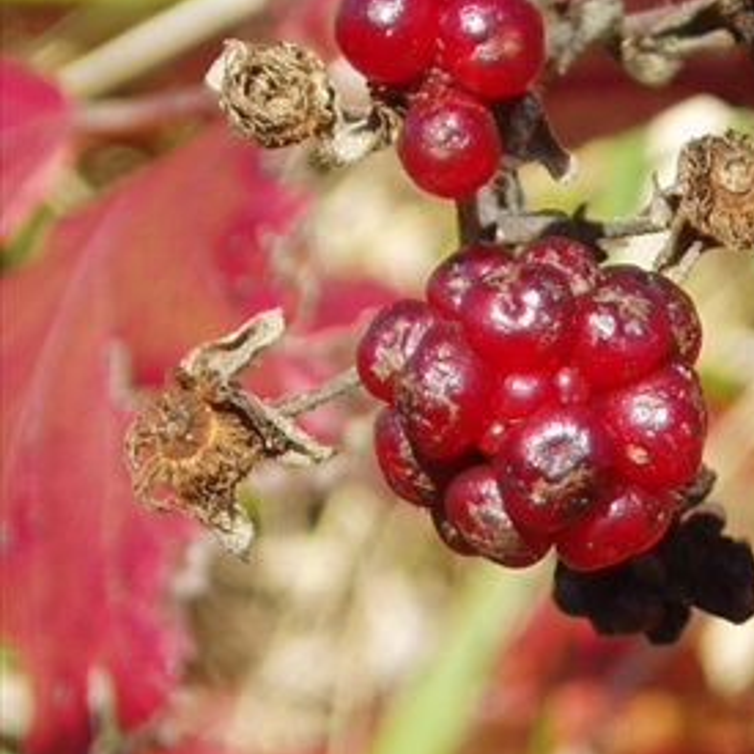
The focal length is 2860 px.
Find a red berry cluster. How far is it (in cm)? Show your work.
Pixel: (538, 404)
Endpoints: (366, 333), (697, 470)
Size in pixels = √((697 - 366)² + (470 - 333)²) = 358 px
Physical size ≈ 1.5 cm
Depth = focal length · physical size / size in pixels = 2860 · 1.5 / 358 = 12.0 cm
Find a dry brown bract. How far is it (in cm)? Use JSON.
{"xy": [215, 434], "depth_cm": 12.2}
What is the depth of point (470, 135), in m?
0.124
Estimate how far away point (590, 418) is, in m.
0.117
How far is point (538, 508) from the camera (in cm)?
11.5
